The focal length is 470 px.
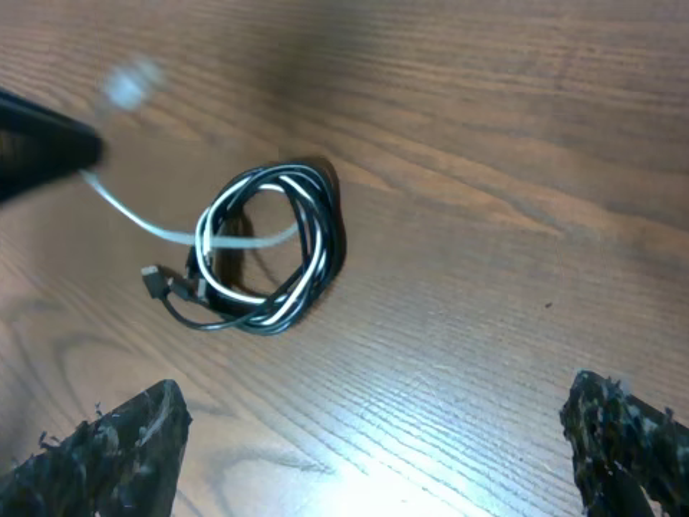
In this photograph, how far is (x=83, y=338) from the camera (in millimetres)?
423

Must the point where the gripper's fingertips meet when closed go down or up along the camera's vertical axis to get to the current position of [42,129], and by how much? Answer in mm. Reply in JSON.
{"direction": "up", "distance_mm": 91}

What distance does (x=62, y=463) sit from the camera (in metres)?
0.066

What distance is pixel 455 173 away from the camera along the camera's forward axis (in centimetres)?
28.5

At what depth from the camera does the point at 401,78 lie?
1.032 ft

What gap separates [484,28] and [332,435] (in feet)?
0.910

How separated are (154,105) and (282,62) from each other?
140 millimetres

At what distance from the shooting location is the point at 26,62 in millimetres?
551

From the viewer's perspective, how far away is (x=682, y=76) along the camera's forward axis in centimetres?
23.5

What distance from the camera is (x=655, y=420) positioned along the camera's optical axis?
7.0 cm

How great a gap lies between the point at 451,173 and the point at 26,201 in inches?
17.93

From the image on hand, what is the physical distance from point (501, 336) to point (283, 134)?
0.707 feet

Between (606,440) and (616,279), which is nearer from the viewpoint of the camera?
(606,440)

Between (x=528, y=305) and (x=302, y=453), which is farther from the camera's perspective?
(x=302, y=453)

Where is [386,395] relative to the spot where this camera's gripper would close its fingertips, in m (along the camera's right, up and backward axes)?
(0.022, -0.049, -0.188)

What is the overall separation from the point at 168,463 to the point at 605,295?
22.3cm

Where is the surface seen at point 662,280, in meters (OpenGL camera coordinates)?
(0.160, -0.011, -0.224)

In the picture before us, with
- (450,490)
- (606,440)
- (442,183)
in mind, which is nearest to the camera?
(606,440)

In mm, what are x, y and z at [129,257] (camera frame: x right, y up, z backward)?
(-185, 1, -412)

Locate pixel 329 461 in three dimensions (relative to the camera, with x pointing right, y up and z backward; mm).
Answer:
(-9, -128, -293)

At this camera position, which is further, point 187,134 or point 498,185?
point 187,134

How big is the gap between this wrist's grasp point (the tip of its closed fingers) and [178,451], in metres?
0.041

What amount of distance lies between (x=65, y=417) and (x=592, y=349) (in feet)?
1.395

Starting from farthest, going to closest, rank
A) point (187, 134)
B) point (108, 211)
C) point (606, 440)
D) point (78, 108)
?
point (78, 108), point (108, 211), point (187, 134), point (606, 440)

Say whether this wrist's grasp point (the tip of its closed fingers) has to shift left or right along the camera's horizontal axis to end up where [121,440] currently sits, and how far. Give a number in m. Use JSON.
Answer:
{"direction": "left", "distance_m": 0.041}

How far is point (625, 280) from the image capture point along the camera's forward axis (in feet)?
0.762

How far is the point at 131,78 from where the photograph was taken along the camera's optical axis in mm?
454
